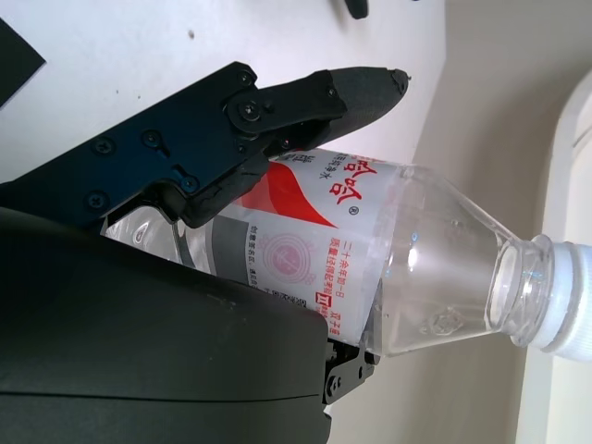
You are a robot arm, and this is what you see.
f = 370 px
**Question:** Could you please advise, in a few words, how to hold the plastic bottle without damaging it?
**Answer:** Grip gently to avoid crushing.

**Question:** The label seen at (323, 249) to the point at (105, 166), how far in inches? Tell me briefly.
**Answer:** I'd say 2.1 in.

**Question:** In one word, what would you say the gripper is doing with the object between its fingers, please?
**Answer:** Grasping

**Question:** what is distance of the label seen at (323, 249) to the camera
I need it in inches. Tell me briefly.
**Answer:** 3.7 in from the camera.

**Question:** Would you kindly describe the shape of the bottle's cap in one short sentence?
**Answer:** The cap is a short, round cylinder.

